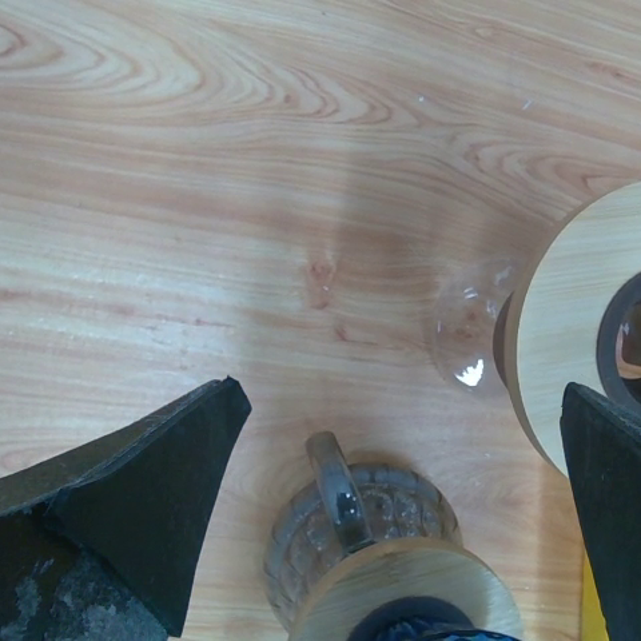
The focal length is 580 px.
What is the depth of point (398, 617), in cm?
22.6
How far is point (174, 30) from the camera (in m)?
0.295
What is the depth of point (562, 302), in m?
0.195
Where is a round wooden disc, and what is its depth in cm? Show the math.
Position in the image: (403, 568)
Edges: (310, 590), (505, 586)
Span in pixels = √((505 − 310)² + (590 − 586)²) = 195 px
True span ≈ 8.0 cm
Distance = focal length × true span / span in pixels = 580 × 8.0 / 195 = 23.8 cm
